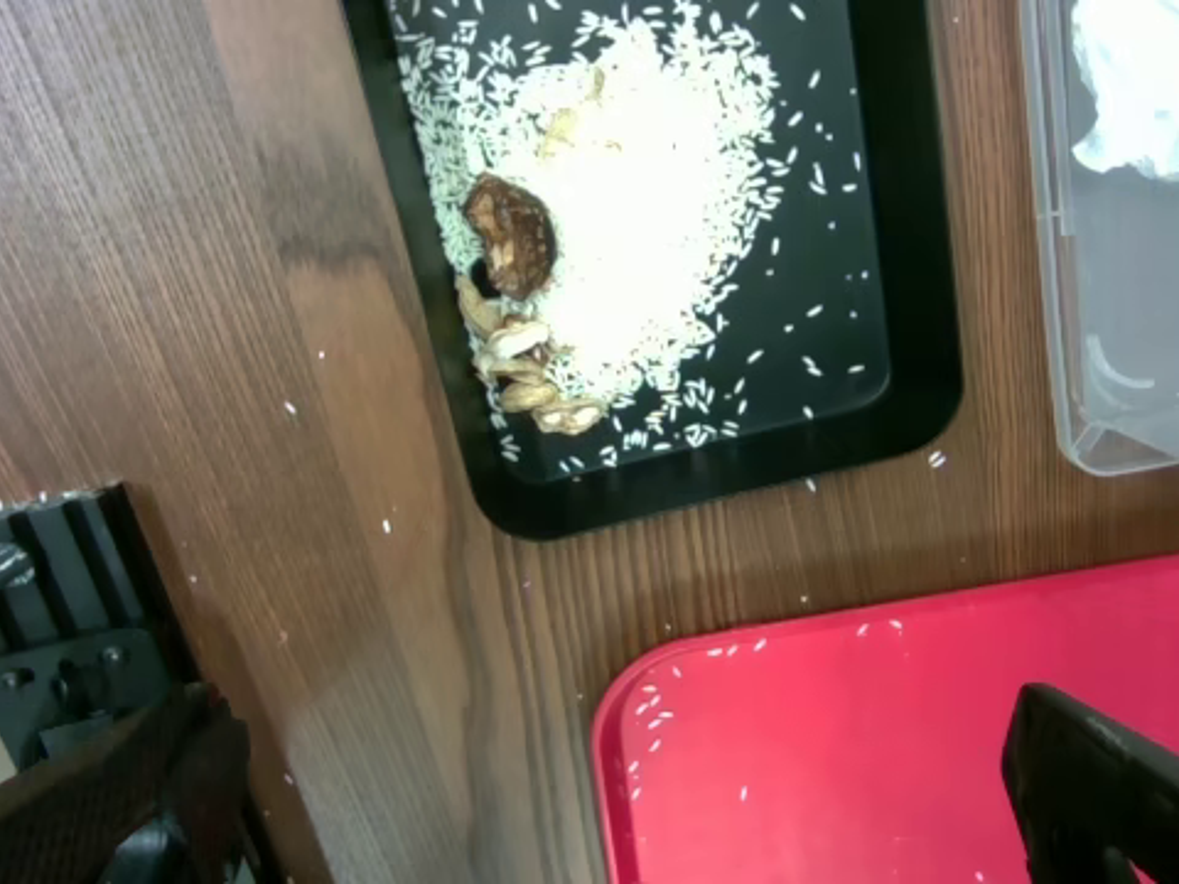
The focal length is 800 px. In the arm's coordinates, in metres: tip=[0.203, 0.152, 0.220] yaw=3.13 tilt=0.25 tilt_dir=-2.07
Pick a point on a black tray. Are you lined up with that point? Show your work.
Black tray: pixel (804, 406)
Going straight down, the gripper lands at: (555, 393)
Offset right in the picture ~ 0.105 m
Offset up in the picture ~ -0.007 m
Picture right, in the arm's axes = (cos(yaw), sin(yaw)) = (cos(3.13), sin(3.13)) = (-1.000, 0.012)
Picture up, in the arm's axes = (-sin(yaw), cos(yaw)) = (-0.012, -1.000)
Move = offset right * picture right + offset up * picture up = 0.105 * (-1.000, 0.012) + (-0.007) * (-0.012, -1.000) = (-0.105, 0.008) m
Goal = tip + move = (0.203, 0.152) + (-0.105, 0.008) = (0.098, 0.160) m
Length of the move = sqrt((-0.105)**2 + 0.008**2) = 0.105 m
Lined up (within 0.02 m)? 0.105 >= 0.02, so no
